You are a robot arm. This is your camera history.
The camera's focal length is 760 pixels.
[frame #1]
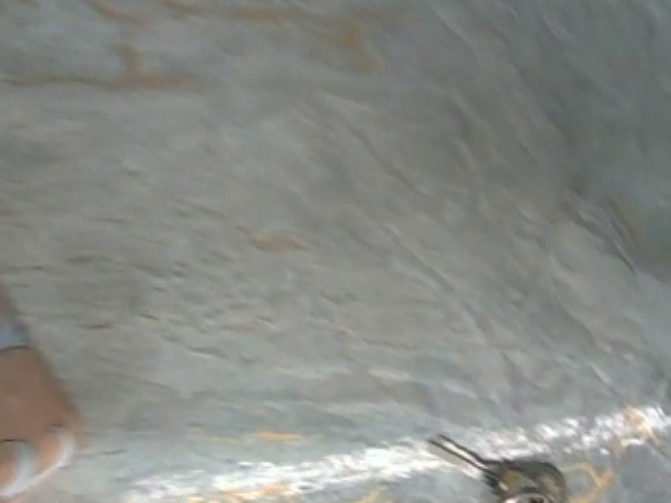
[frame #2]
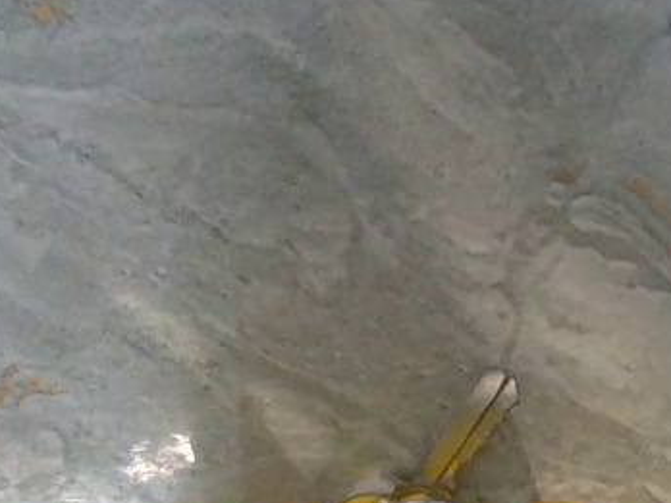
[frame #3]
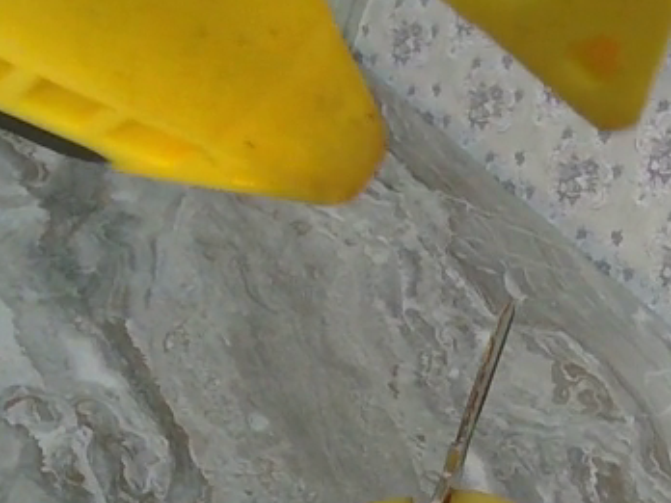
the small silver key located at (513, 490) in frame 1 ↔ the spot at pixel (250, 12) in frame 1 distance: 12.4 centimetres
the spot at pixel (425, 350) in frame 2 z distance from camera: 8.4 centimetres
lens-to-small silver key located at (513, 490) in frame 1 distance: 17.1 centimetres
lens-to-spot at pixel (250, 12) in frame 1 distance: 16.9 centimetres
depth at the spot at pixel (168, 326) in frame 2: 8.7 centimetres
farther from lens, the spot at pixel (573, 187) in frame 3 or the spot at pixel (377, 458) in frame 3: the spot at pixel (573, 187) in frame 3
